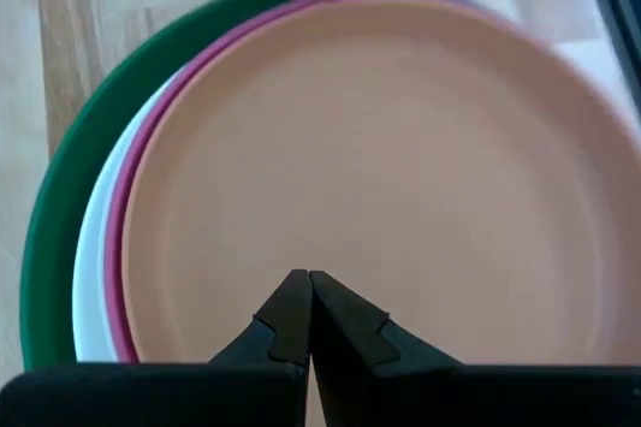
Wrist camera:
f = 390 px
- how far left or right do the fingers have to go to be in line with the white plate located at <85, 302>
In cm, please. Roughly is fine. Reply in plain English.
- Close to 8 cm to the left.
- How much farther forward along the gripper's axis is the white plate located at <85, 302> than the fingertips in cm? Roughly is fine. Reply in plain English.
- Approximately 3 cm.
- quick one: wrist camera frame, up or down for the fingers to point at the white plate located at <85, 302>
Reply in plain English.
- Shift down.
